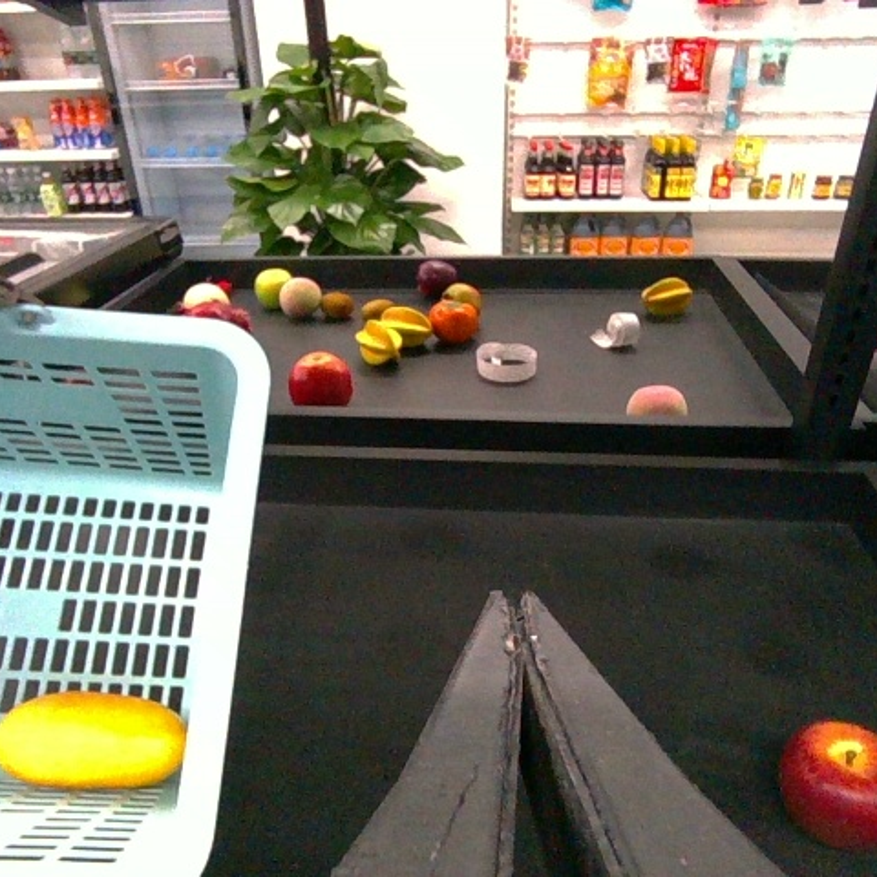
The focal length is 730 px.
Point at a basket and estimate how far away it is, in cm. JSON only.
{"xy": [52, 550], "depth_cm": 52.7}
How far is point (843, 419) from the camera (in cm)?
80.7
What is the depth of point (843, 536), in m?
0.793
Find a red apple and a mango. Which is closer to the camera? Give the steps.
Red apple: pixel (845, 781), depth ≈ 49.2 cm
Mango: pixel (86, 742), depth ≈ 43.1 cm
Comparison: 43.1 < 49.2
Answer: mango
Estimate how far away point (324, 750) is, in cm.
58.8
